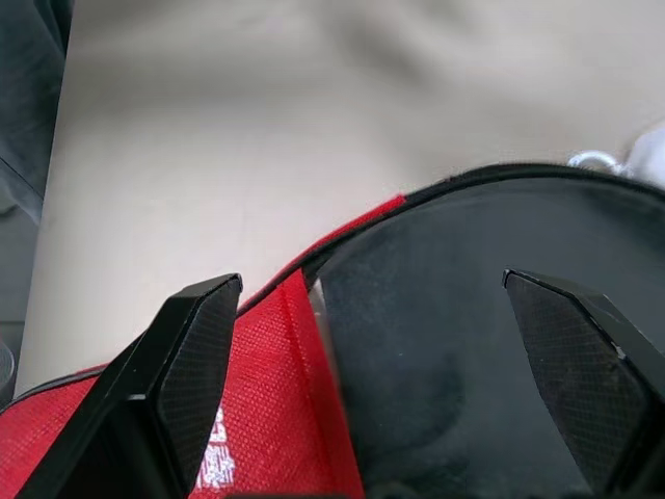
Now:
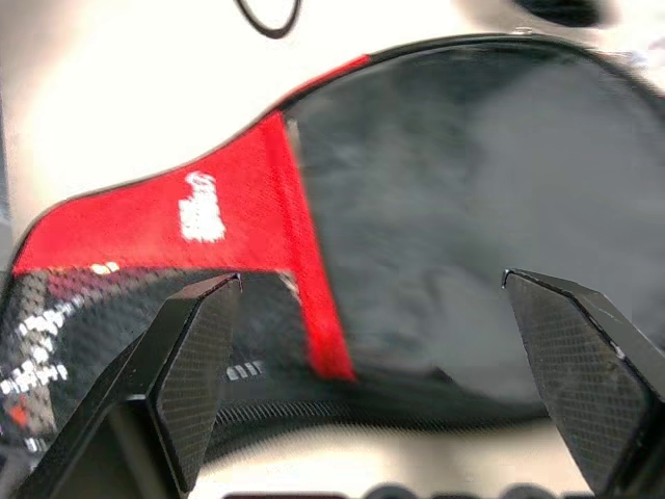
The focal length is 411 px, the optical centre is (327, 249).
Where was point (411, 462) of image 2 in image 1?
out of view
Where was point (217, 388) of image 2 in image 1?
on the gripper
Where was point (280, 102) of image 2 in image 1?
[344, 226]
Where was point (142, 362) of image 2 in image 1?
on the gripper
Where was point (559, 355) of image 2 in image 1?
on the gripper
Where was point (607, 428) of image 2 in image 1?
on the gripper
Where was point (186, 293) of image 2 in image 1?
on the gripper
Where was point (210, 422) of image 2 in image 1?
on the gripper
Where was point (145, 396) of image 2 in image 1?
on the gripper
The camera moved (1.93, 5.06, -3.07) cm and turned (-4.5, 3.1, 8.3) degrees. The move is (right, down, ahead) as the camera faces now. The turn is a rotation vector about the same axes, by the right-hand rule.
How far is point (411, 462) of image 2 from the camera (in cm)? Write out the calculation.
Same point in image 1: out of view, so can't triangulate
Depth by eye ≈ 14.1 cm
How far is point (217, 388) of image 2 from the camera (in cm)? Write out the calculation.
Same point in image 1: it moves with the camera, so can't triangulate
Depth by eye ≈ 8.5 cm
